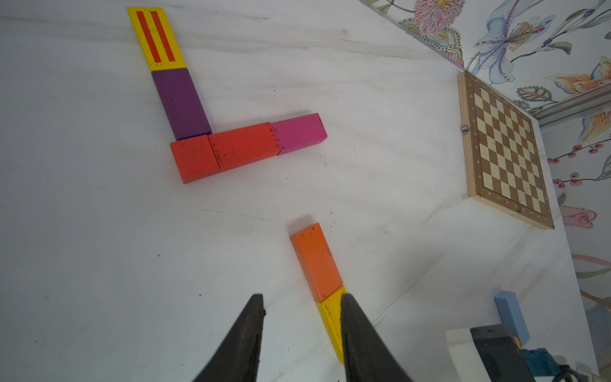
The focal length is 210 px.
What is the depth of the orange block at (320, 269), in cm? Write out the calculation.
Physical span ≈ 6.1 cm
Endpoints: (304, 229), (330, 294)
Span in pixels = √((330 - 304)² + (294 - 229)²) = 70 px
Distance from the camera = focal length · physical span / span in pixels = 210 · 6.1 / 70 = 18.3 cm
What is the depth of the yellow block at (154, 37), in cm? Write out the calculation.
Physical span ≈ 2.8 cm
Endpoints: (140, 43), (171, 31)
Span in pixels = √((171 - 140)² + (43 - 31)²) = 33 px
Distance from the camera = focal length · physical span / span in pixels = 210 · 2.8 / 33 = 17.8 cm
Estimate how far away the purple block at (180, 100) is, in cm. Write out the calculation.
Physical span ≈ 5.9 cm
Endpoints: (169, 69), (194, 136)
Span in pixels = √((194 - 169)² + (136 - 69)²) = 72 px
Distance from the camera = focal length · physical span / span in pixels = 210 · 5.9 / 72 = 17.2 cm
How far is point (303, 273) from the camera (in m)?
0.206
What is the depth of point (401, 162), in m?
0.299
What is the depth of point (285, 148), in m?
0.212
